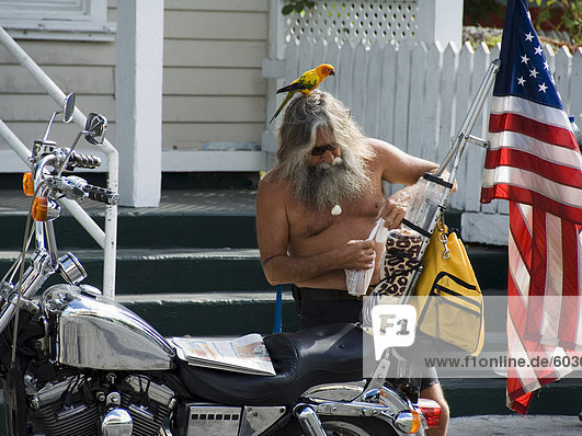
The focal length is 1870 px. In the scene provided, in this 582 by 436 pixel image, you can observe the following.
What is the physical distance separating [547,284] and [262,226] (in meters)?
1.29

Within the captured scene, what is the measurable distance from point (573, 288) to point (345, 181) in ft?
3.65

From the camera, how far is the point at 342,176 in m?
7.94

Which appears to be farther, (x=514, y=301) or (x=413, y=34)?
(x=413, y=34)

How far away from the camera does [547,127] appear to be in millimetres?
7732

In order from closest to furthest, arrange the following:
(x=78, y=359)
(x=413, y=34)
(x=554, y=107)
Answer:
(x=78, y=359) → (x=554, y=107) → (x=413, y=34)

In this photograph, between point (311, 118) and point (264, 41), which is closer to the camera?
point (311, 118)

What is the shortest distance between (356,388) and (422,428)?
34 cm

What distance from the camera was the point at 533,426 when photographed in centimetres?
1004

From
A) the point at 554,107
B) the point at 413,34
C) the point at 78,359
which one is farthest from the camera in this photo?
the point at 413,34

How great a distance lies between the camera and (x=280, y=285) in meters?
8.22

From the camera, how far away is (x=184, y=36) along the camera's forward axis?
50.0ft

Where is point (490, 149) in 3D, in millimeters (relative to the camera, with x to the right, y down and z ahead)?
(854, -293, 7986)

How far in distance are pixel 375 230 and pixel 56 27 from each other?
23.4 ft

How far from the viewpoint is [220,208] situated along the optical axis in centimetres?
1320

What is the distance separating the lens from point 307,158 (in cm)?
789

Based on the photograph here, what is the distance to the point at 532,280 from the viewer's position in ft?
26.9

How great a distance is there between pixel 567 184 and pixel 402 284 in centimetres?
91

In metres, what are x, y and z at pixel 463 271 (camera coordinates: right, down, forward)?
(0.66, 0.20, 7.16)

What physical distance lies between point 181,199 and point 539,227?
6065 millimetres

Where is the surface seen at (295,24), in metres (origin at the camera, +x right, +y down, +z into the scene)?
(0.04, -1.59, 15.38)

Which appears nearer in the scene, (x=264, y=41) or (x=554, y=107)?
(x=554, y=107)

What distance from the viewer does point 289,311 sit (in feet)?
36.4
